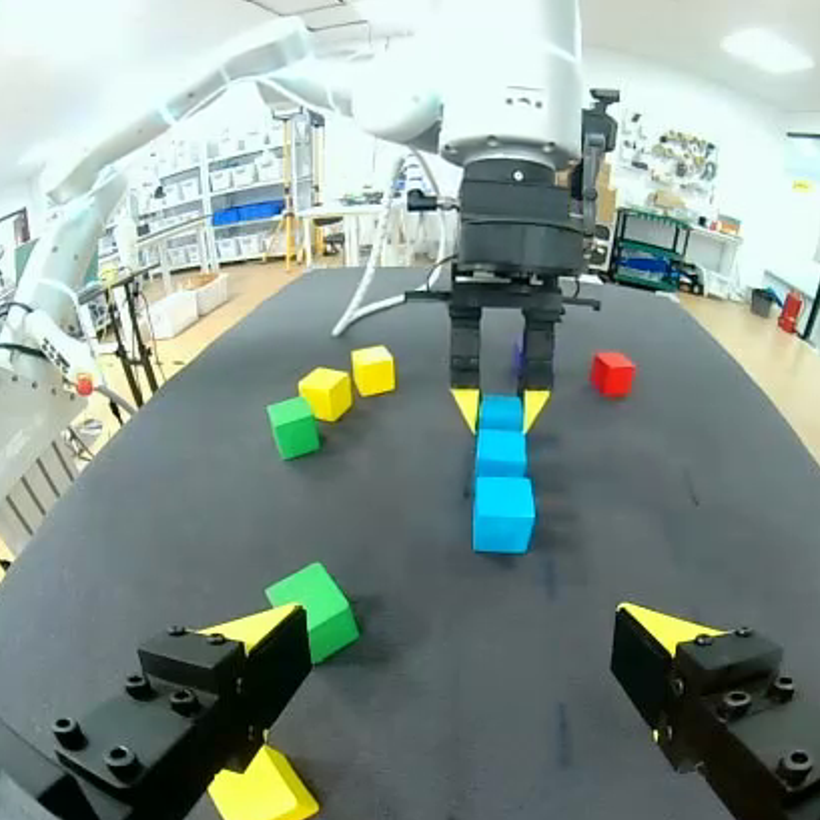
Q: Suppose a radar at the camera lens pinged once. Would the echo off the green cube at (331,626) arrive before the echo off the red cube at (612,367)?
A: yes
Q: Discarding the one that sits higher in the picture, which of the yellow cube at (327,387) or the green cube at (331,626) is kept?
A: the green cube
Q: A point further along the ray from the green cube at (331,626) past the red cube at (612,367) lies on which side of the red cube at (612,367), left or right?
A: right
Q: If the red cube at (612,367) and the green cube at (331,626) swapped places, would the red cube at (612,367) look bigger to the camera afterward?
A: yes
